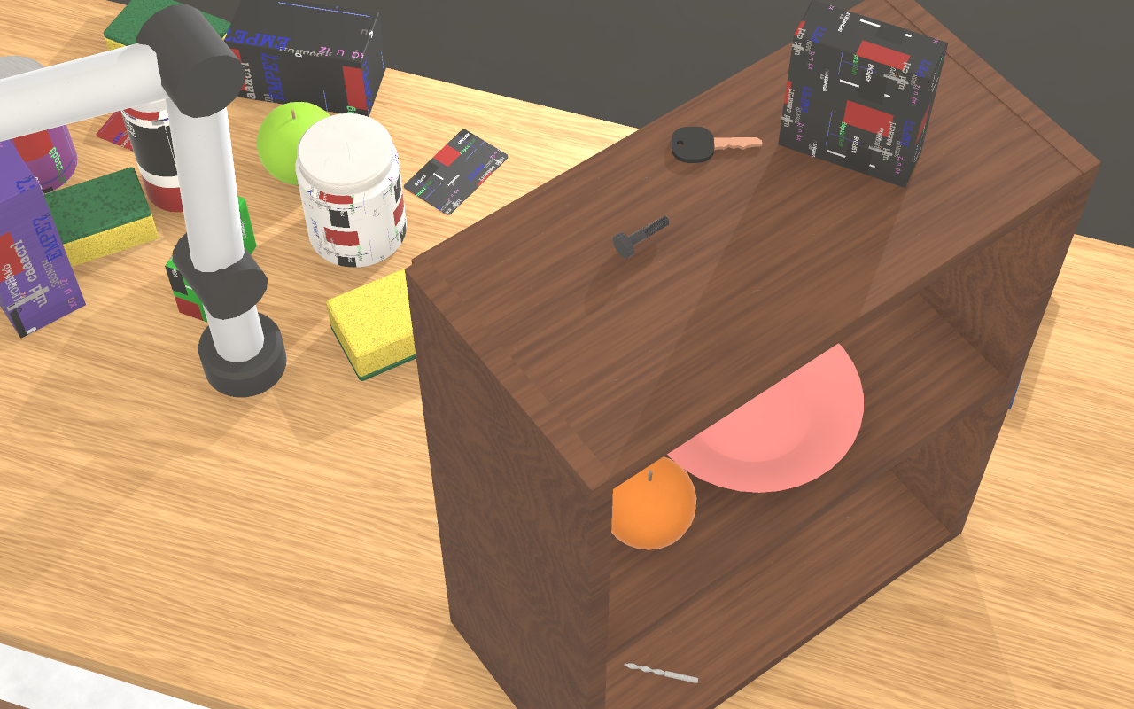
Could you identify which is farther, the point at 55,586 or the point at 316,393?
the point at 316,393

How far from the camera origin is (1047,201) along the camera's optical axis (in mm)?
1046

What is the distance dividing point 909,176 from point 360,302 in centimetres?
59.8

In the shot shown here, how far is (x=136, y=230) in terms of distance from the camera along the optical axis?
1575mm

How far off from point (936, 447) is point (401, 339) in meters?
0.440

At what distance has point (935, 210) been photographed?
1.035m

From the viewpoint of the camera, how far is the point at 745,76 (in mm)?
1092

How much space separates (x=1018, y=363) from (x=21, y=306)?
31.86 inches

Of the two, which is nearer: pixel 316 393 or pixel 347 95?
pixel 316 393

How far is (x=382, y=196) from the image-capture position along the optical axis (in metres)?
1.510

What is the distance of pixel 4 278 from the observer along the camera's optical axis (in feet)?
4.835

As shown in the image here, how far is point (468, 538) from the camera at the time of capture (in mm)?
1210

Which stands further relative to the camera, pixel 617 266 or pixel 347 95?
pixel 347 95

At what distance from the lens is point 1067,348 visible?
153.0 centimetres

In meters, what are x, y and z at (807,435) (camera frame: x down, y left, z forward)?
(0.054, -0.159, 1.205)

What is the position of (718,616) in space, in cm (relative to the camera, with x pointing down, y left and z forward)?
(19.8, -11.5, 138.0)

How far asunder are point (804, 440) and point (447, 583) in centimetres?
29.8
